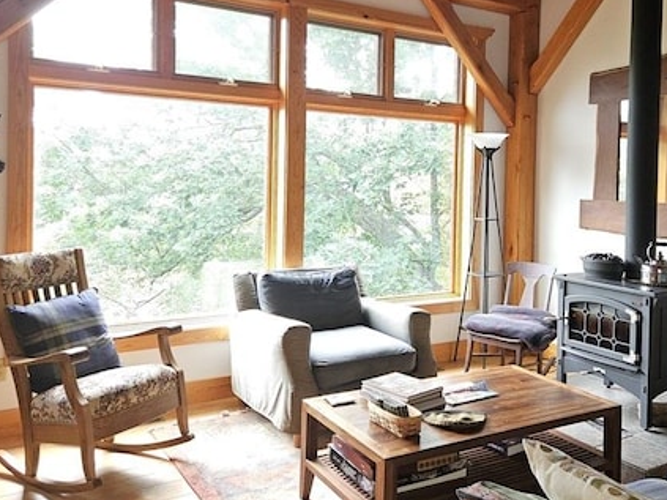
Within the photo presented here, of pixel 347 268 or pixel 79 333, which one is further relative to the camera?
pixel 347 268

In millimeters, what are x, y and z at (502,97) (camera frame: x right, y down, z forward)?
(1345, -1219, 5014)

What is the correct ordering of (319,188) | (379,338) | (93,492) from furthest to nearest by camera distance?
(319,188), (379,338), (93,492)

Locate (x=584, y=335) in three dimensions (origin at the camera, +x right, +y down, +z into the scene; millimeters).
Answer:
(1451, 493, 3694)

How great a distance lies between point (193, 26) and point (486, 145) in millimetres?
2143

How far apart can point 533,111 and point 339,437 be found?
356 centimetres

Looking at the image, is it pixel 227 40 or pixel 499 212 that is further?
pixel 499 212

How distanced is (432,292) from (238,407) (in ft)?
6.01

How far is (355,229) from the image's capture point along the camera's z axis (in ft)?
15.5

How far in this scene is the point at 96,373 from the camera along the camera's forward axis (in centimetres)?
324

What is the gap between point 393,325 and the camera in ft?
12.6

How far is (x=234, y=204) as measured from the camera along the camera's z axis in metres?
4.32

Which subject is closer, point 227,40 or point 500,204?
point 227,40

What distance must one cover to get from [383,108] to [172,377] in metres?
2.46

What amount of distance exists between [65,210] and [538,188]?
11.4 ft

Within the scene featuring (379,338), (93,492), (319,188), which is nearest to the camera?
(93,492)

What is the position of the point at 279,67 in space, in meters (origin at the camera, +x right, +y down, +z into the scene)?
(-0.35, -1.22, 4.30)

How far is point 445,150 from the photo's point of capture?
5114mm

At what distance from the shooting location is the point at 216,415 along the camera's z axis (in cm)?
393

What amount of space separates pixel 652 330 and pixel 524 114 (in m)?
2.43

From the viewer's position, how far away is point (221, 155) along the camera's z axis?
4258 millimetres

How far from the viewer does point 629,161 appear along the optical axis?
365 centimetres

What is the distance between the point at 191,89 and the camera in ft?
13.2
